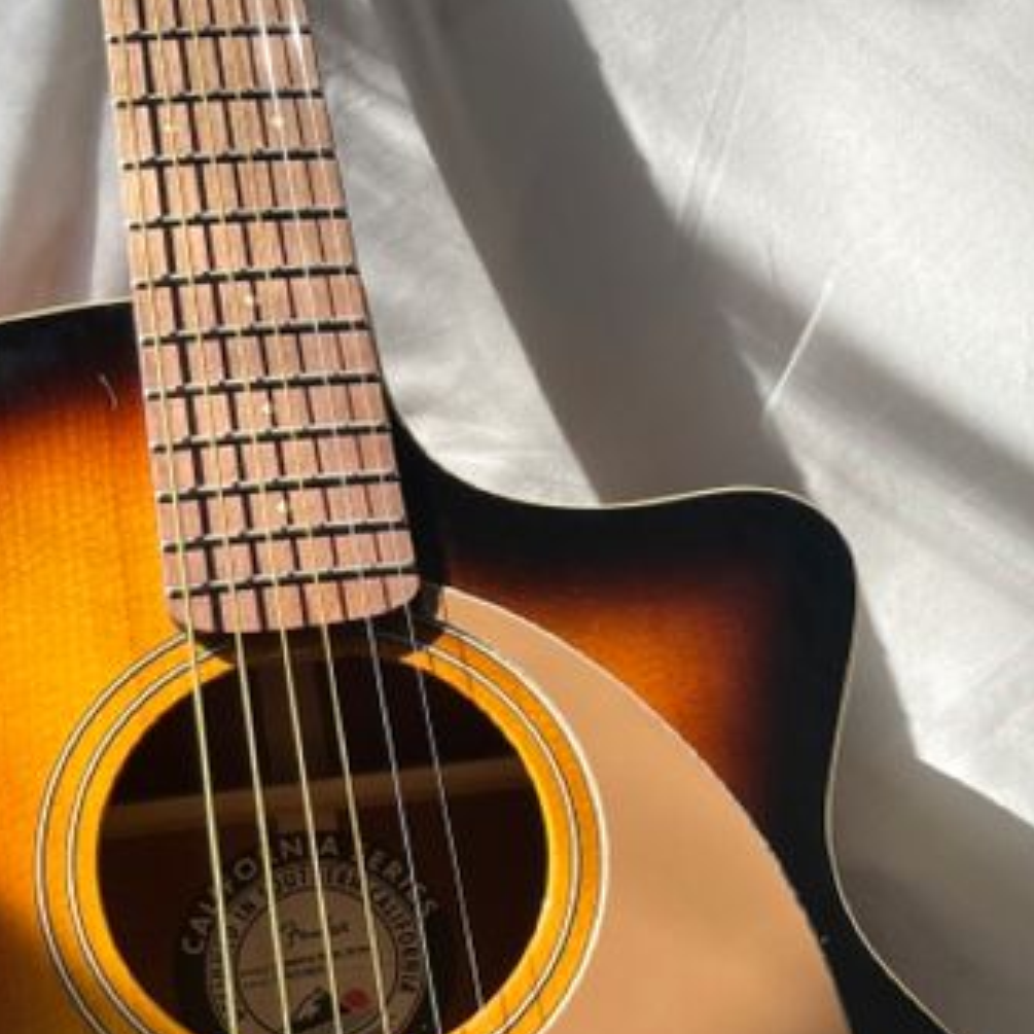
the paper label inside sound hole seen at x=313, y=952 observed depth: 89.6 cm
